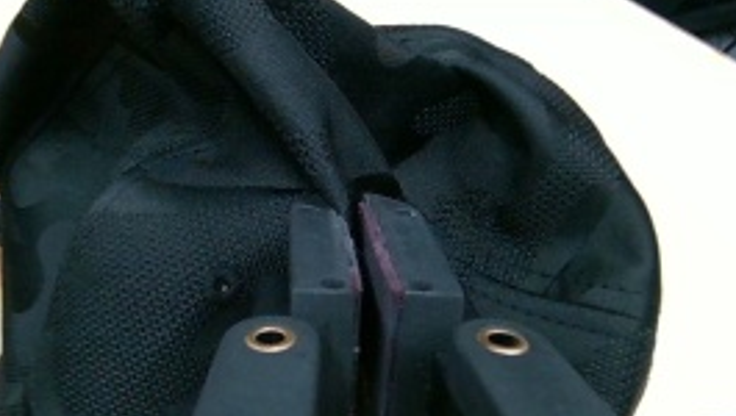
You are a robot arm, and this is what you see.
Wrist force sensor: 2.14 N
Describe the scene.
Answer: A dark, soft cap with mesh sections and a faint camouflage pattern lies on a pale surface. Two dark gripper jaws with pinkish inner pads reach in from the bottom, close to a fold of the fabric.
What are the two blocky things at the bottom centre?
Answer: The gripper's jaws
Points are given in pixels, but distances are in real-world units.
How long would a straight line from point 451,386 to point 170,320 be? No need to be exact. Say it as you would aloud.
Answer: Two inches.
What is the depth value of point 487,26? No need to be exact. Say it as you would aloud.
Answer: Eighteen inches.
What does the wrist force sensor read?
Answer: The wrist force sensor reads 2.14 N.
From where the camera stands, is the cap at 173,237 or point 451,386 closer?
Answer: Point 451,386.
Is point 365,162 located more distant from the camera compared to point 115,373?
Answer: Yes.
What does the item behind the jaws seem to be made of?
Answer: It seems to be made of fabric, with mesh in places.
